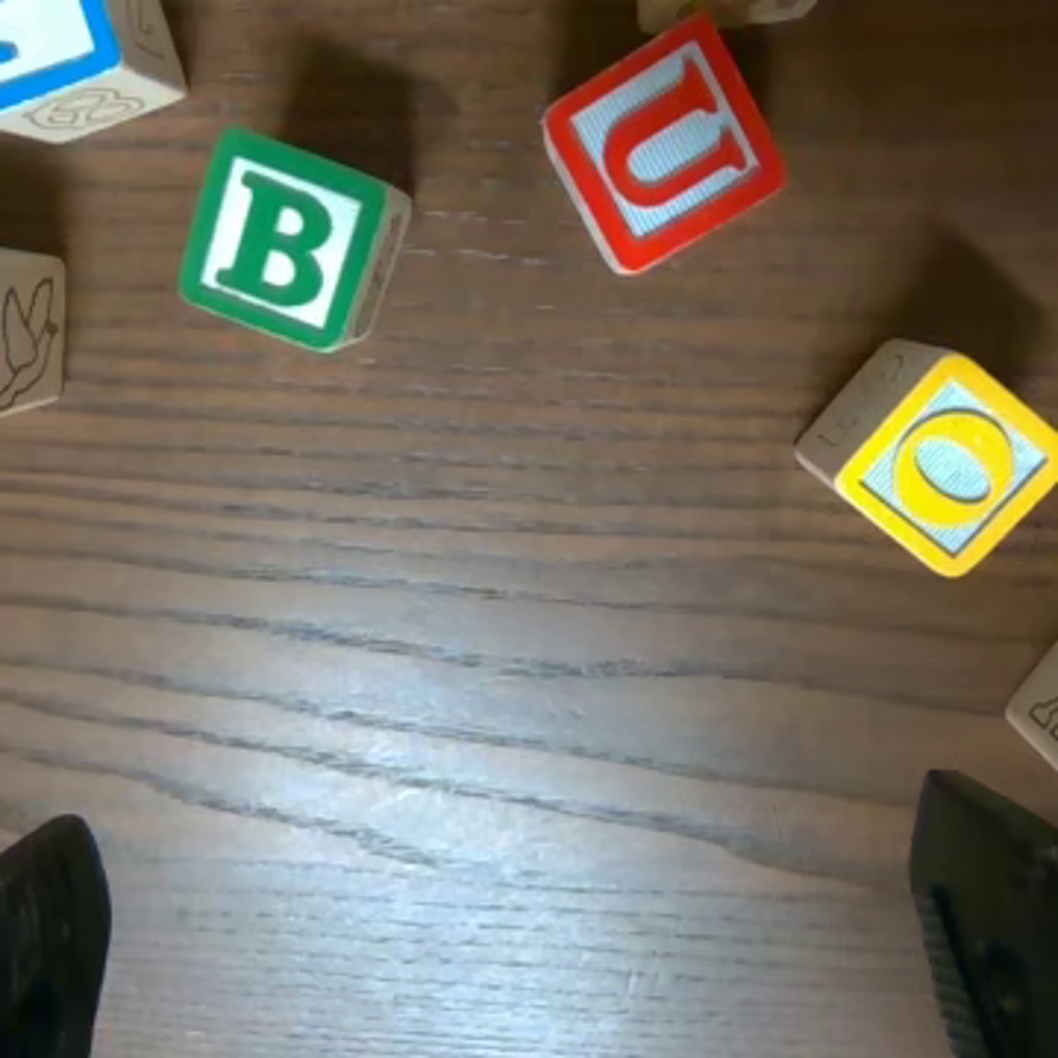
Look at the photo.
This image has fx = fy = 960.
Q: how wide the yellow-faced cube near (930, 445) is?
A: approx. 3.8 centimeters
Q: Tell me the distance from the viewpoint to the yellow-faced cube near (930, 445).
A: approx. 16.0 centimeters
